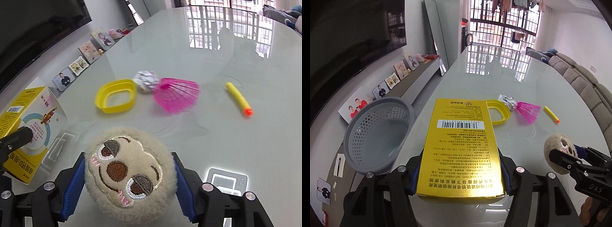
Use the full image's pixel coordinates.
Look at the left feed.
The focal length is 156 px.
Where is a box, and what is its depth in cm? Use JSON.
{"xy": [27, 114], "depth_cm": 15.6}
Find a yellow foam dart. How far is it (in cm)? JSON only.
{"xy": [238, 98], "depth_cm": 19.1}
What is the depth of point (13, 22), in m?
0.638
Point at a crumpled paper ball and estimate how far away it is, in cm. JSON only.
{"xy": [146, 79], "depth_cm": 25.2}
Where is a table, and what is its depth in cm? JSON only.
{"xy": [253, 150], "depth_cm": 14.7}
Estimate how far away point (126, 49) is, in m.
0.430
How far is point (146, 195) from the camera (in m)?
0.085
